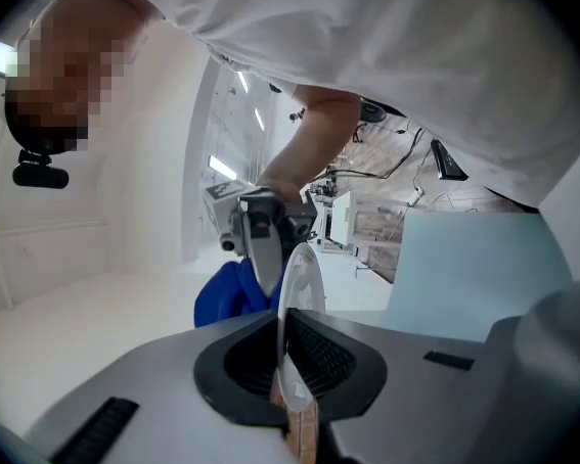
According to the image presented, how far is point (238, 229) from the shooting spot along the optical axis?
0.193 m

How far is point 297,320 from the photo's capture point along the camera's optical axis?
9.1 centimetres

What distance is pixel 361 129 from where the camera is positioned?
274.6 centimetres

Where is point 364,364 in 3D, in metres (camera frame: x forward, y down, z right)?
(0.046, 0.052, 0.030)

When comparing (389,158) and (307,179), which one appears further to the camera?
(389,158)

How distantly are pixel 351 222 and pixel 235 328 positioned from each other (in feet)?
5.347

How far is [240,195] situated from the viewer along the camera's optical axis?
0.189m

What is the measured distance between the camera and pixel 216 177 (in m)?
2.950

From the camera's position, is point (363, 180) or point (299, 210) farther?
point (363, 180)

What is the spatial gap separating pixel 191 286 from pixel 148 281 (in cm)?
50.9

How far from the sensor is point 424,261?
54.8 cm

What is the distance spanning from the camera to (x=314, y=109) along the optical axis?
0.807ft

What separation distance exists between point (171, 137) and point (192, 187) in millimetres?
442

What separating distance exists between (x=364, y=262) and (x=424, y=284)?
1.792 meters

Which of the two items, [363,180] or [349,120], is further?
[363,180]

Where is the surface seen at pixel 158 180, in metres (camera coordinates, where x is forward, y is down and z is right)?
(0.903, -0.392, -0.983)

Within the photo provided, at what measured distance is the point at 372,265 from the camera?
6.741 feet
